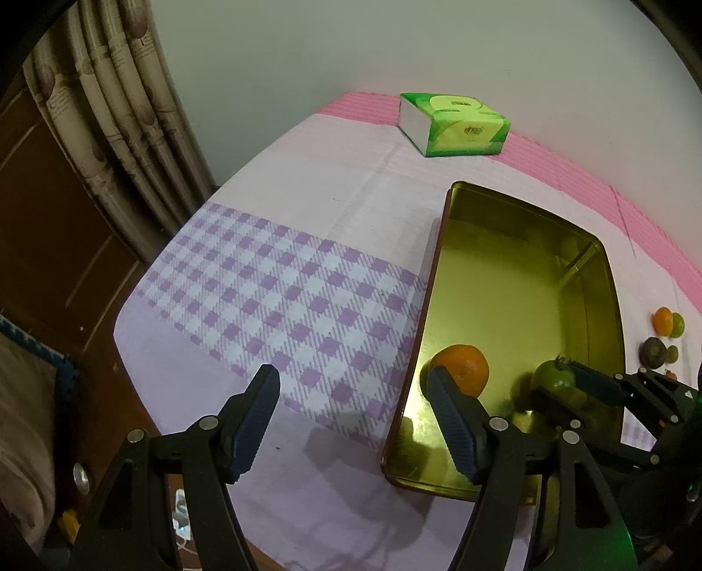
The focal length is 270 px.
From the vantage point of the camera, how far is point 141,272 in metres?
0.896

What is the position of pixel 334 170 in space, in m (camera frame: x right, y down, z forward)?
(-0.021, -0.146, 0.293)

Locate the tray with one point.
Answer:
(439, 264)

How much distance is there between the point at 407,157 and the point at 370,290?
0.664ft

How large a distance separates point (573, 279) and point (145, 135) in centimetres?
109.3

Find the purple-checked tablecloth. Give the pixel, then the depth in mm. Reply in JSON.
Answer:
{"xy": [281, 281], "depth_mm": 221}

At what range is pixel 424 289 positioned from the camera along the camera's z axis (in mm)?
213

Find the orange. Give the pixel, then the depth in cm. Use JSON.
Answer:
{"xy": [461, 367], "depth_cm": 15.0}

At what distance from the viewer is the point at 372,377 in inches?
7.12

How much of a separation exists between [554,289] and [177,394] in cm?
34.8

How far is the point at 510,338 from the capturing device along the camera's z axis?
188 mm

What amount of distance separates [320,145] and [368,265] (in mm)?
213

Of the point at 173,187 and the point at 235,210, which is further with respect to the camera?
the point at 173,187

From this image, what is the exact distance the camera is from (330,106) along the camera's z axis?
1.304ft

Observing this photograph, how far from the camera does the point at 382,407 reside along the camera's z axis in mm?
170

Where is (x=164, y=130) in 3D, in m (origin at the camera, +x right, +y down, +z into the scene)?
(-0.646, -0.565, 0.627)

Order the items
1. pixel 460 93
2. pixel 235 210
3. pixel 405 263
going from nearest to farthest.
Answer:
pixel 405 263, pixel 235 210, pixel 460 93

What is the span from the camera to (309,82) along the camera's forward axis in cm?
45.6

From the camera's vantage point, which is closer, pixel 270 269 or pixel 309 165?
pixel 270 269

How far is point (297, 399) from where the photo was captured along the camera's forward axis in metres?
0.175
